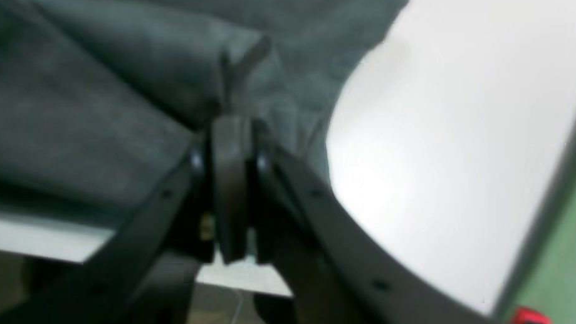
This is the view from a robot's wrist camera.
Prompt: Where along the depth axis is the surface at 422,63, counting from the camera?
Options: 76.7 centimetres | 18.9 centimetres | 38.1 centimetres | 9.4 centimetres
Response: 18.9 centimetres

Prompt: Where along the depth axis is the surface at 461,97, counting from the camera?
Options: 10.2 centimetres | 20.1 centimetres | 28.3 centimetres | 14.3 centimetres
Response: 20.1 centimetres

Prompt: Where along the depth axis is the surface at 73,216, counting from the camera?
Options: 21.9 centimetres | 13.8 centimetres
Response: 13.8 centimetres

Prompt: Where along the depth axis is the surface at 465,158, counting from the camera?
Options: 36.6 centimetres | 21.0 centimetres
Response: 21.0 centimetres

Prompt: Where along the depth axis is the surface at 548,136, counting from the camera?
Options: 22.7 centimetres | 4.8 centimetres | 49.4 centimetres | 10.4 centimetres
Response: 22.7 centimetres

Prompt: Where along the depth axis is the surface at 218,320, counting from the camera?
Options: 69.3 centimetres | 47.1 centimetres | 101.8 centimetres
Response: 101.8 centimetres

